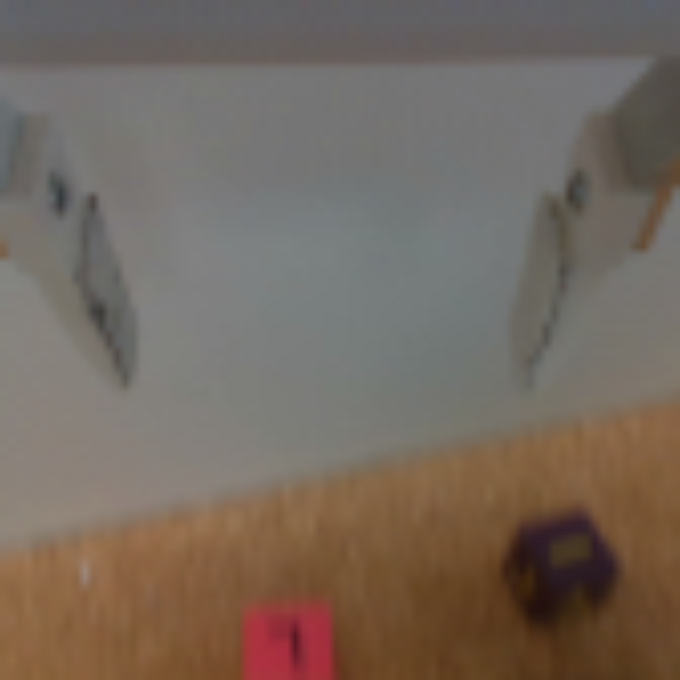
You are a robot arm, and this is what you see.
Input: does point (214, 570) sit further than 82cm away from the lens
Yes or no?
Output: No
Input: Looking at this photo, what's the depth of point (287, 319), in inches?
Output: 12.5in
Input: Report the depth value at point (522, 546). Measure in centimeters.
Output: 36.7cm
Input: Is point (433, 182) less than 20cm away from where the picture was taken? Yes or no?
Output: No
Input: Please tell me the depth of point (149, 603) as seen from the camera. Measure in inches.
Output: 14.6in
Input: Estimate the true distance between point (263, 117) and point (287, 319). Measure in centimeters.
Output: 9.1cm
